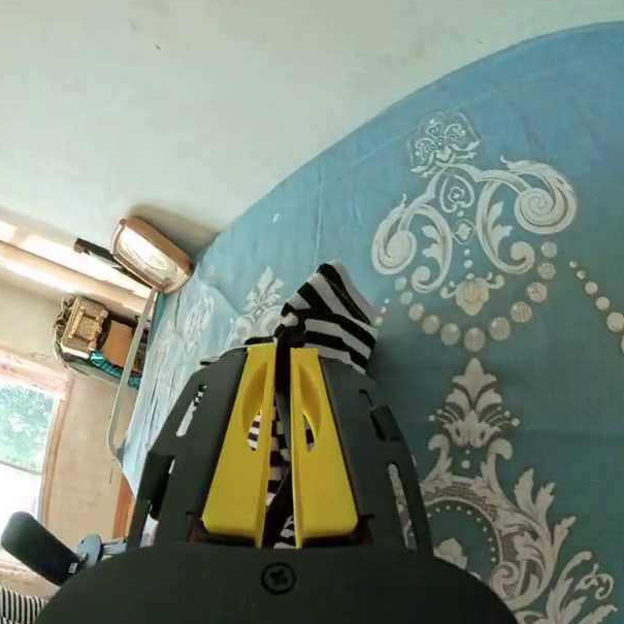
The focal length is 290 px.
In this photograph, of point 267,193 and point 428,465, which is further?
point 267,193

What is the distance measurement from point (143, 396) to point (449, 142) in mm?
1616

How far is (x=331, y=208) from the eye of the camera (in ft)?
2.000

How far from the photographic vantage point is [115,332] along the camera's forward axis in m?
2.928

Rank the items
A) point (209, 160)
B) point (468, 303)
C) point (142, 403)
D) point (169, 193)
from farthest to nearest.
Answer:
point (142, 403) > point (169, 193) > point (209, 160) > point (468, 303)

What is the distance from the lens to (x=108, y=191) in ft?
3.391

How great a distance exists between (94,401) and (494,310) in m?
4.542

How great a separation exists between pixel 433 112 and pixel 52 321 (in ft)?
14.710

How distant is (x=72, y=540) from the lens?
7.715 ft

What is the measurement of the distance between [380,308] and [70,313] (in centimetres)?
353.2

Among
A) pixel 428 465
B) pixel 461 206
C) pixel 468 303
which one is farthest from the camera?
pixel 461 206

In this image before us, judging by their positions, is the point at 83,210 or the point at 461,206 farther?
the point at 83,210

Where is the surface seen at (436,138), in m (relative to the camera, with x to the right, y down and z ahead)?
(0.226, -0.312, 0.448)

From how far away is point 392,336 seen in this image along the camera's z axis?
0.378 metres

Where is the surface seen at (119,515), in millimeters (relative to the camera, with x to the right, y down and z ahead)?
(-2874, 2986, 2977)

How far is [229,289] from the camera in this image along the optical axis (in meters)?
0.890

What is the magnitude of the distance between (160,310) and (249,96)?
1375 mm

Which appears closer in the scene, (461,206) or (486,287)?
(486,287)

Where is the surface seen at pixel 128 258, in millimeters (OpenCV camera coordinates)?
(-1033, -337, 1432)

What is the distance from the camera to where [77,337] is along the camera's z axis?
2.479m

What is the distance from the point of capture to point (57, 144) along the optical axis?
2.420 ft

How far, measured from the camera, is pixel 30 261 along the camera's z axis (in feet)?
6.552

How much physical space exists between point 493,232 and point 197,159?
900 millimetres
